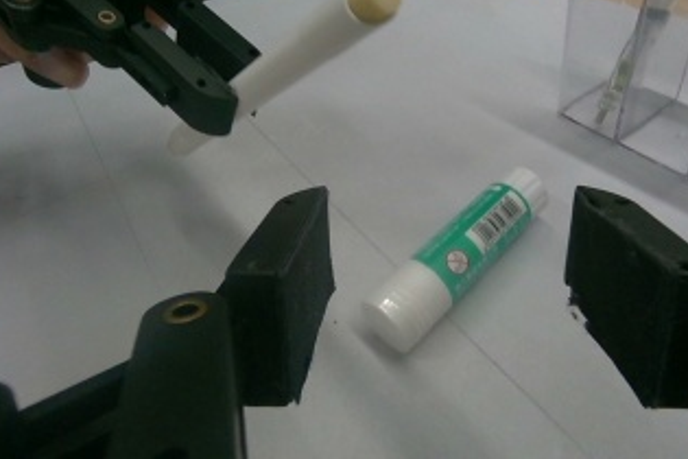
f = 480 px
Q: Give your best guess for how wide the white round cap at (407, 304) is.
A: 3.1 cm
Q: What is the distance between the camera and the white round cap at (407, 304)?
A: 17.5 cm
